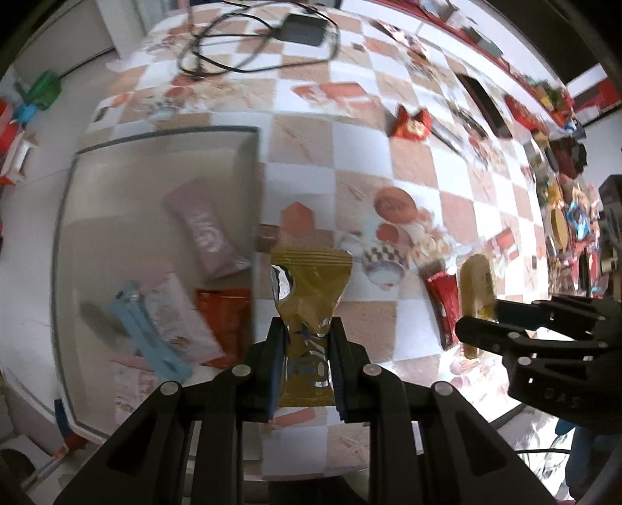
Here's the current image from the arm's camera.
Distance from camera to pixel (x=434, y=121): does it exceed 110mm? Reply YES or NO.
YES.

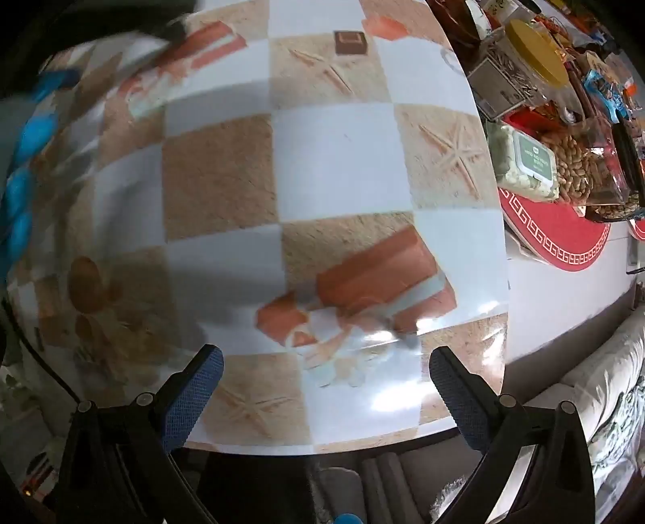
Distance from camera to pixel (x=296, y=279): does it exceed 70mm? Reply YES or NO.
YES.

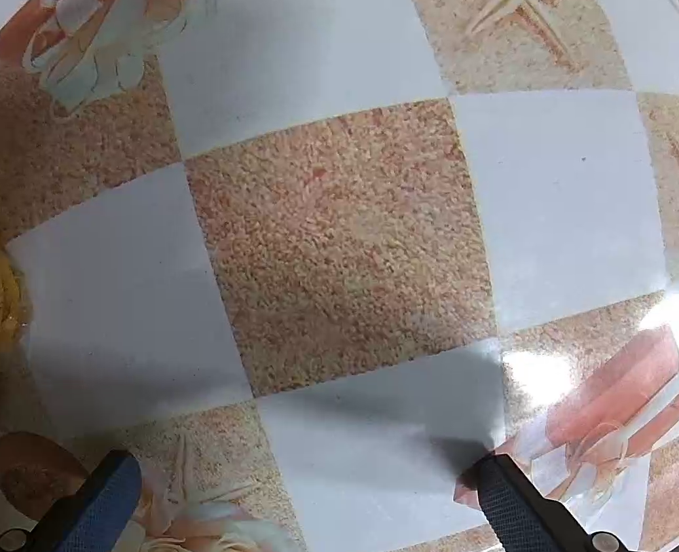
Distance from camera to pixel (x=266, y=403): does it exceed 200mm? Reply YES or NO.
NO.

